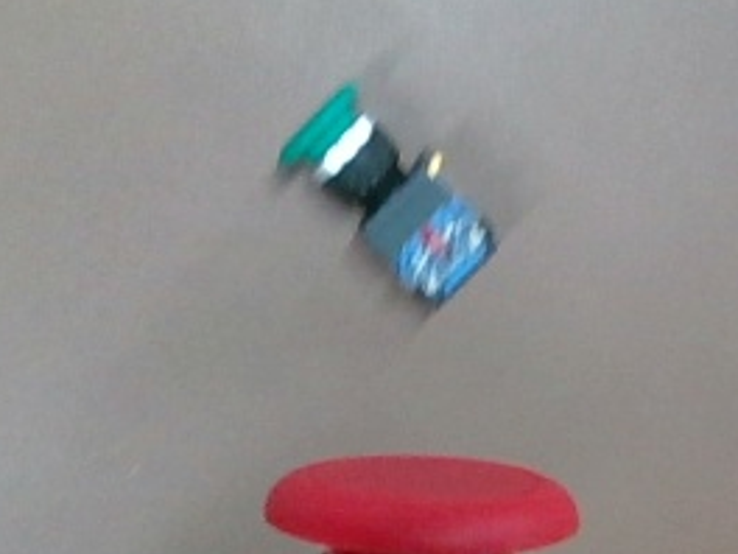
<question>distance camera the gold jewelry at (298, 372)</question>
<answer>no gold jewelry visible</answer>
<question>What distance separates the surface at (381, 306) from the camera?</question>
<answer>416 millimeters</answer>
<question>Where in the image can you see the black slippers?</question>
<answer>no black slippers in view</answer>
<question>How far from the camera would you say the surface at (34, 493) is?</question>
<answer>425 millimeters</answer>
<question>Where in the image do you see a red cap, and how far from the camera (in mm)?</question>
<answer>(423, 505), 126 millimeters</answer>
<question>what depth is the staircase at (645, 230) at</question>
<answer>not in this picture</answer>
